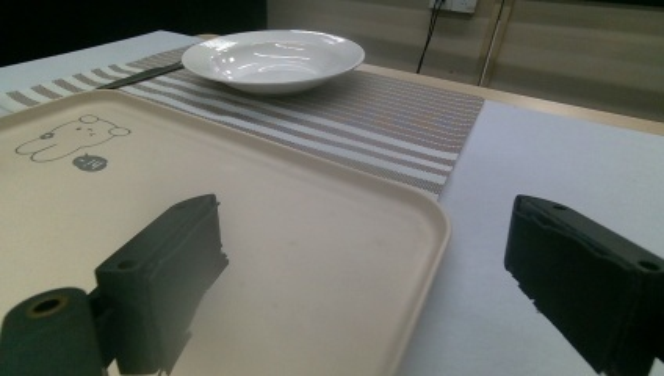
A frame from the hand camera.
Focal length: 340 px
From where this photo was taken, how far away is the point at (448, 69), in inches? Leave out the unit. 52.0
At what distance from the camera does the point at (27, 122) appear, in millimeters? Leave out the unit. 306
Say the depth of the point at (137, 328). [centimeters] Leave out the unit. 6.3
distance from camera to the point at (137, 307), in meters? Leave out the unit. 0.062
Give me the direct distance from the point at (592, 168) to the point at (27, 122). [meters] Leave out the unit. 0.493
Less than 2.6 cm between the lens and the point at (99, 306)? no
